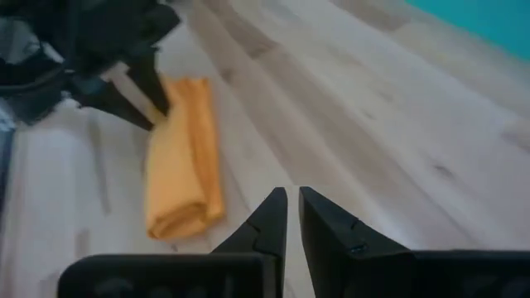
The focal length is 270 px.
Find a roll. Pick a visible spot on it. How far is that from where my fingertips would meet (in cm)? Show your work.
Where the fingertips would meet: at (291, 196), depth ≈ 10.9 cm
Roll: at (184, 157), depth ≈ 26.4 cm
Ahead = object depth - fingertip depth = 26.4 - 10.9 = 15.5 cm
Right of the fingertips ≈ -9.0 cm
Down from the fingertips ≈ -1.1 cm
Total distance = √(ahead² + right² + down²) = √(15.5² + (-9.0)² + (-1.1)²) = 18.0 cm
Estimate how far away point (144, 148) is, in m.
0.32
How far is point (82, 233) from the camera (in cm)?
28.0
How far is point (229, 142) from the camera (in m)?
0.28
